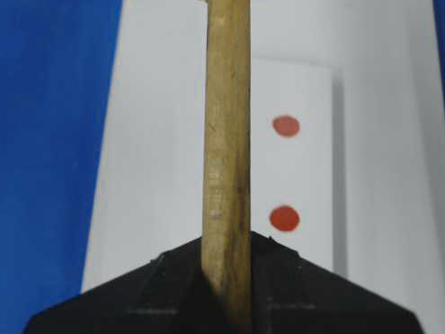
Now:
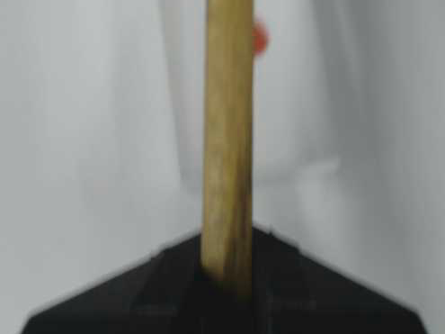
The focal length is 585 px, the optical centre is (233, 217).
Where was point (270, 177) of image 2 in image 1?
out of view
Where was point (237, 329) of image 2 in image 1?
moved
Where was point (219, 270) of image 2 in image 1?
moved
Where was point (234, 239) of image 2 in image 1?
moved
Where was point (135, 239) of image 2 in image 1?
out of view
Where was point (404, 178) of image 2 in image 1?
out of view
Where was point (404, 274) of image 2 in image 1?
out of view
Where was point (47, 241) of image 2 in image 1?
out of view
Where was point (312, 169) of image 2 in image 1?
out of view
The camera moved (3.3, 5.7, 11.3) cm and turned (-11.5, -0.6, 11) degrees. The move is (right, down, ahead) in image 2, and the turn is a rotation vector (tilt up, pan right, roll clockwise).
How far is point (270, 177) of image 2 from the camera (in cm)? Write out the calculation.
In image 1: out of view, so can't triangulate
Estimated depth: about 22.1 cm
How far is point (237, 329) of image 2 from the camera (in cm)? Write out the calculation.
In image 1: it moved, so can't triangulate
Estimated depth: about 12.5 cm
